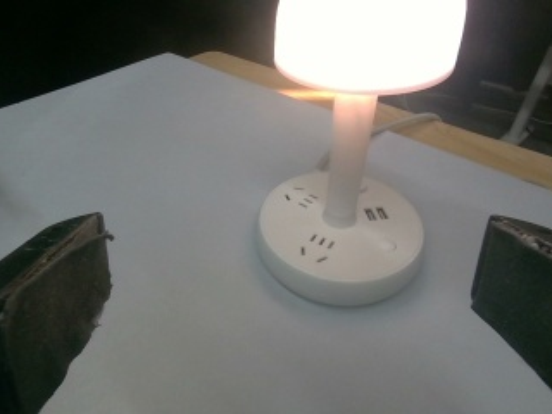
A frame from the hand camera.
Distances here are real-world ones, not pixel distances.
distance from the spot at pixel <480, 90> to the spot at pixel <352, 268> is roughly 80.2 inches
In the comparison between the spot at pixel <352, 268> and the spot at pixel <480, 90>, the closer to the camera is the spot at pixel <352, 268>.
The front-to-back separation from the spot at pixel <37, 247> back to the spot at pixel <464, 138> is 14.9 inches.
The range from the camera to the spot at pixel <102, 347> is 8.8 inches.
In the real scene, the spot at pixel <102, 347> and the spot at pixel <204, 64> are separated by 20.4 inches, point to point.
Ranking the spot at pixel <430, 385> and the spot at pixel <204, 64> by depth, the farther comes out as the spot at pixel <204, 64>.
